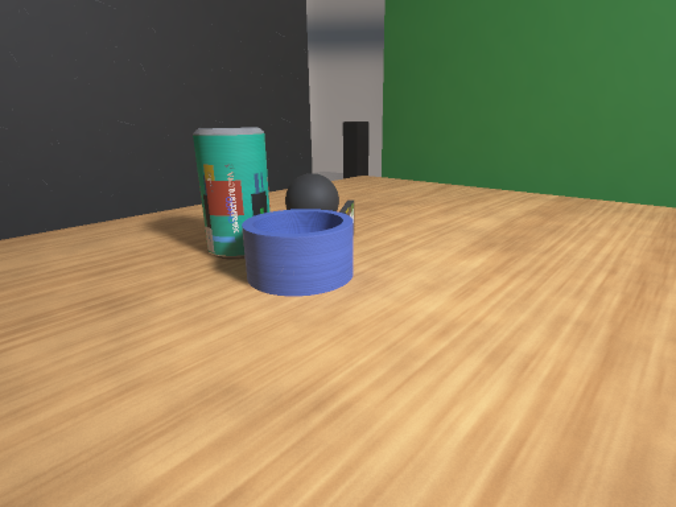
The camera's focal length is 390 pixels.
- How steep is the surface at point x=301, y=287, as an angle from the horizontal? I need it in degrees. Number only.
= 90
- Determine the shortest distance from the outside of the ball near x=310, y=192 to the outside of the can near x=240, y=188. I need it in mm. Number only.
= 47
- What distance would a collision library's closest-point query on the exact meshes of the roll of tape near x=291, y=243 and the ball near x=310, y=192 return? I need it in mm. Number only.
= 78
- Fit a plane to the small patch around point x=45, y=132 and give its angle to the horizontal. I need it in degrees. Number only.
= 90
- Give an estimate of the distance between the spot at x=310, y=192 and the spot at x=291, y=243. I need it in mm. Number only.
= 175
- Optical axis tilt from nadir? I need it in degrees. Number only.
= 71
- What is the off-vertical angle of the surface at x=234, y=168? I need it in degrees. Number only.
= 0
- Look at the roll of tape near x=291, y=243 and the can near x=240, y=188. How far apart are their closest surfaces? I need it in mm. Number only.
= 19
